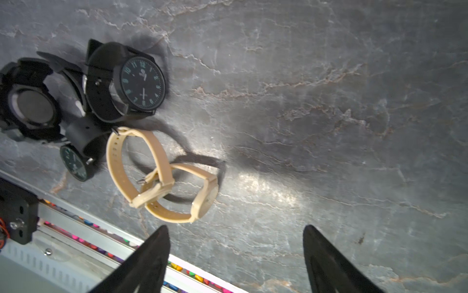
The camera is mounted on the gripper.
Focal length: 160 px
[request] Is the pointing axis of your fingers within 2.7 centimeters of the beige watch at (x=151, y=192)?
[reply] No.
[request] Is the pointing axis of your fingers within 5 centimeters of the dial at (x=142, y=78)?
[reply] No.
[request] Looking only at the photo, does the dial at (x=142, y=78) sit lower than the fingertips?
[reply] No.
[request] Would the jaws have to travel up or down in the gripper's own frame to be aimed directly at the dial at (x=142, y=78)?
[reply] Up.
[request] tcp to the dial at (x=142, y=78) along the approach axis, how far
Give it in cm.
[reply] About 7.4 centimeters.
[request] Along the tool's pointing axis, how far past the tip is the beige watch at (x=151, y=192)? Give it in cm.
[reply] About 3.7 centimeters.
